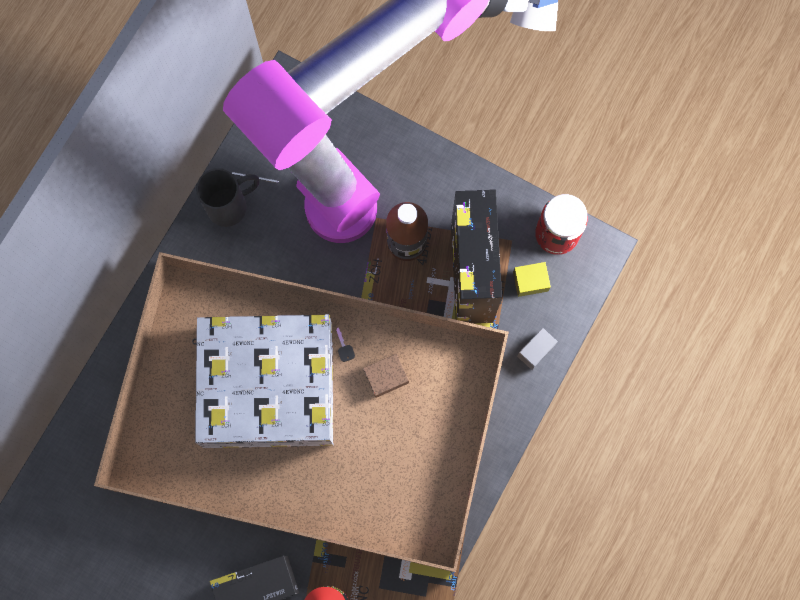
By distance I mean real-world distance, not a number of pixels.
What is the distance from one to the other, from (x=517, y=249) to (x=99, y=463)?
2.626 feet

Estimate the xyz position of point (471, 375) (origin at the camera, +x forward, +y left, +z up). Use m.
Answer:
(2.210, -0.122, -0.128)

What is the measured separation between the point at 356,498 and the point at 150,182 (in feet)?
2.119

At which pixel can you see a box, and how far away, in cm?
(476, 256), 204.2 cm

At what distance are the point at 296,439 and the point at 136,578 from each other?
1.180 feet

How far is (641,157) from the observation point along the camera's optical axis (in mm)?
3067

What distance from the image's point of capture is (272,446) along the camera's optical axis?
2181mm

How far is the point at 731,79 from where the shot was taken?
310.6 cm

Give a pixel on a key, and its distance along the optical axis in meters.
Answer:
(345, 349), 2.217 meters

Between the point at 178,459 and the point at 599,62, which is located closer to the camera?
the point at 178,459

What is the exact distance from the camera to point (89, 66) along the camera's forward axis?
122.79 inches

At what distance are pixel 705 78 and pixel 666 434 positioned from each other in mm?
861

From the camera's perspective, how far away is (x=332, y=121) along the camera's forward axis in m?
2.309

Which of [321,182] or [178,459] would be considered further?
[178,459]

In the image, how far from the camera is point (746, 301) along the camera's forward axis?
2.994 metres

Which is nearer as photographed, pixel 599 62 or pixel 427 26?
pixel 427 26

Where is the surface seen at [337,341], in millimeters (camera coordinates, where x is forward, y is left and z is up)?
(2223, 107, -71)

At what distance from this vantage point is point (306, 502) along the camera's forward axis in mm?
2167

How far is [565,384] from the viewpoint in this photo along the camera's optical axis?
116.38 inches
